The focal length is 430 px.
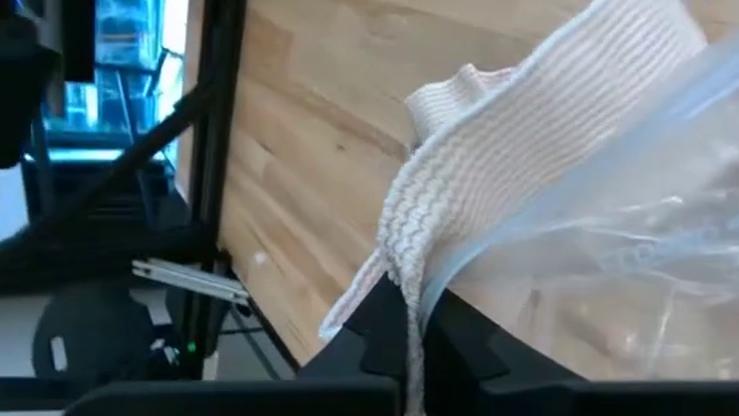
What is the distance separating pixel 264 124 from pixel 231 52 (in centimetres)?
10.3

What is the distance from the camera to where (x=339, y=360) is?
63mm

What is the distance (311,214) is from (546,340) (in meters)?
0.25

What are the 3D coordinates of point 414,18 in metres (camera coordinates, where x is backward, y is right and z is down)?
(-0.297, 0.031, -0.130)

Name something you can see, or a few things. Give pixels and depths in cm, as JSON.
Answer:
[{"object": "ribbed bandage", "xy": [522, 123], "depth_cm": 11.2}, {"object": "bag", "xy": [628, 268], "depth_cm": 20.3}]

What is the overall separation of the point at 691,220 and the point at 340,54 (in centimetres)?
27.6

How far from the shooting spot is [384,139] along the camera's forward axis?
0.33 meters

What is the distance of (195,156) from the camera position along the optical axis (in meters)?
0.58

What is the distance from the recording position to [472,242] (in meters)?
0.11

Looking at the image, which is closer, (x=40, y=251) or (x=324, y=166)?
(x=324, y=166)

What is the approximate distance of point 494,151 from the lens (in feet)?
0.36

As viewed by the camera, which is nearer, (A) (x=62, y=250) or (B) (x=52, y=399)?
(A) (x=62, y=250)

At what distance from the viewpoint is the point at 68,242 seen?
0.49 m

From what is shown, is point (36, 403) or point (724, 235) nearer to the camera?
point (724, 235)

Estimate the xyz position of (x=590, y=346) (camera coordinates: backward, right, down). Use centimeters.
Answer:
(-22.3, 11.5, 7.2)

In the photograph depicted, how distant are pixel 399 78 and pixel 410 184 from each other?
9.10 inches

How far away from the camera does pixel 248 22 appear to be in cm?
48.0

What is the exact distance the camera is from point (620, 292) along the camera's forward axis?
0.21 metres
